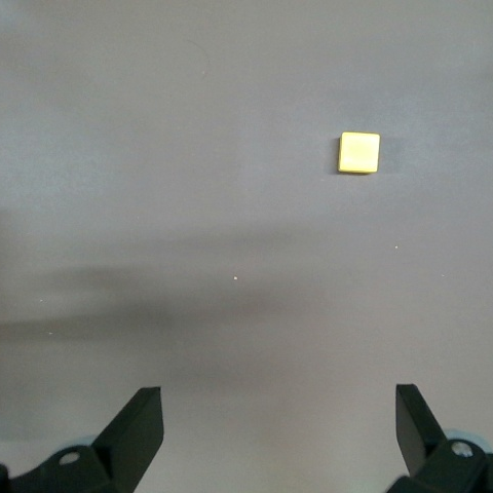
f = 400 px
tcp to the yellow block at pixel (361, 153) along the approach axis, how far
That'd be 15.1in.
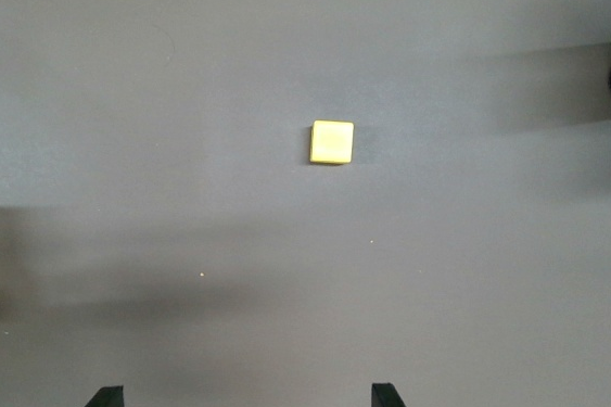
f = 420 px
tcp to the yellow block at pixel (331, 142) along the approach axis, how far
That'd be 15.2in.
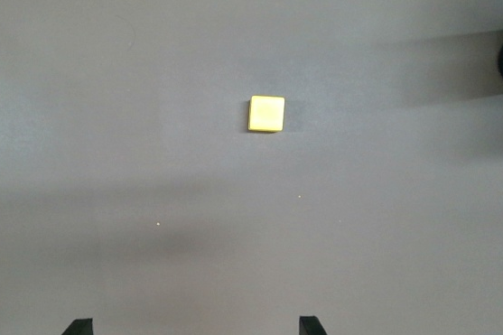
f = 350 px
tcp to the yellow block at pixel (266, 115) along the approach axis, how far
That'd be 15.2in.
